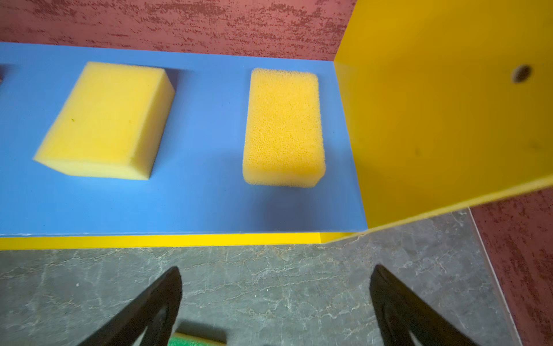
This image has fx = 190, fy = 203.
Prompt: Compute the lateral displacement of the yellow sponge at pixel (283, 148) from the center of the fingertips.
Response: 11 mm to the right.

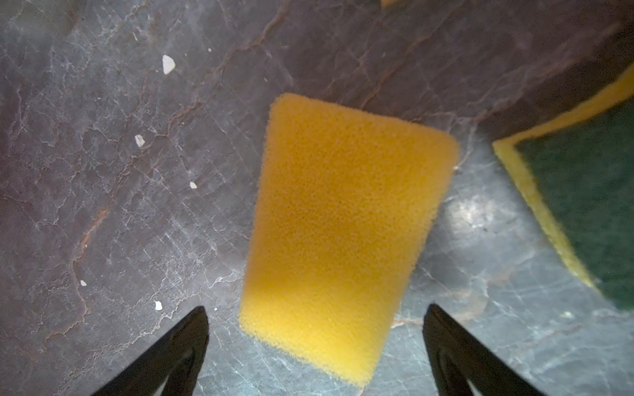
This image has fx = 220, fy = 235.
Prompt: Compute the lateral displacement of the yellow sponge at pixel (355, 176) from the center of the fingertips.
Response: 17 mm to the right.

